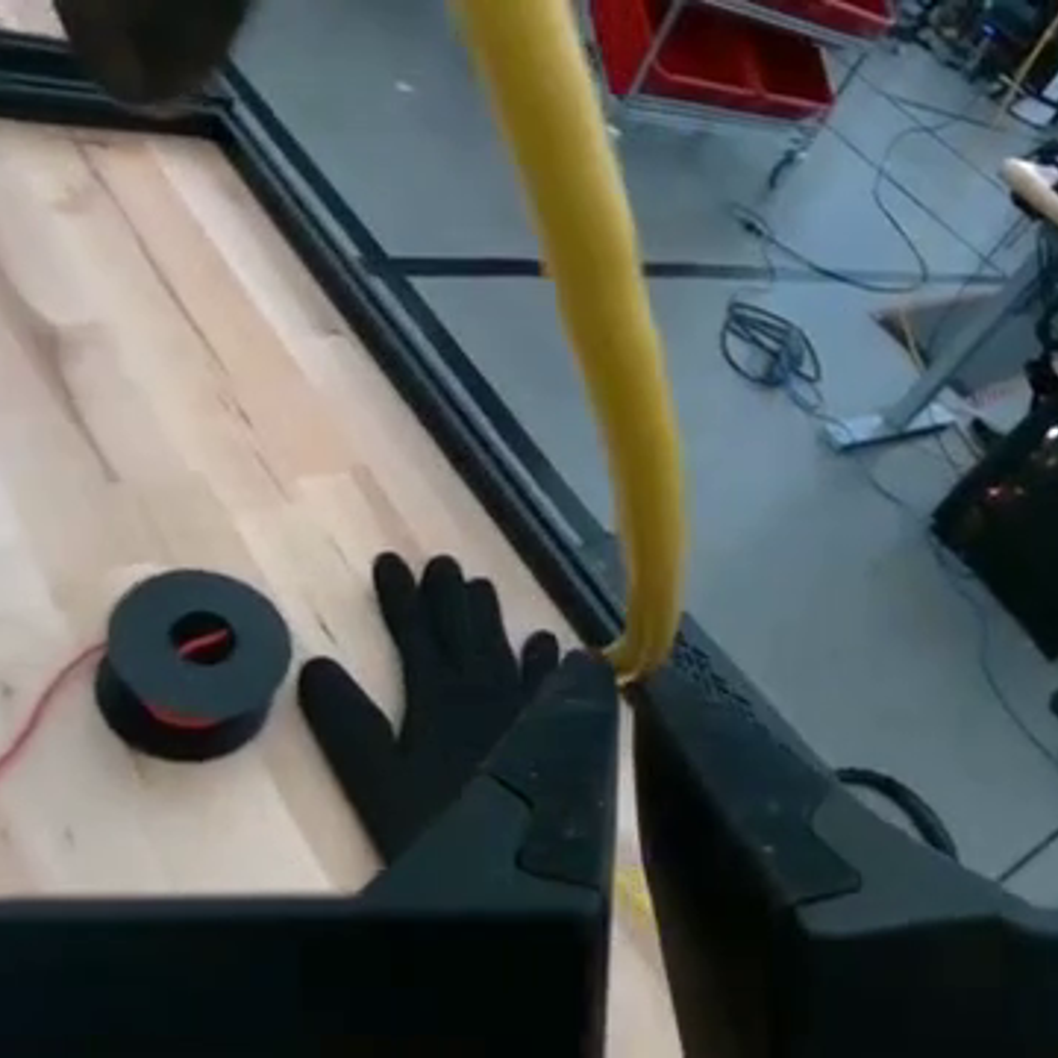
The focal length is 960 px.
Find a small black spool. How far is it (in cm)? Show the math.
Pixel: (195, 662)
Edges: (169, 760), (216, 575)
Size in the image = sqrt((216 - 169)**2 + (760 - 575)**2) = 191 px
Real size ~ 7.2 cm
Depth = focal length * real size / size in the image = 960 * 7.2 / 191 = 36.2 cm
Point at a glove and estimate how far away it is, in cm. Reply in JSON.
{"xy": [468, 686], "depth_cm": 42.0}
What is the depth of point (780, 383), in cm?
258.6
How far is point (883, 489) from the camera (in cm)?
244.8
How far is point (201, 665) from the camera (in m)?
0.351
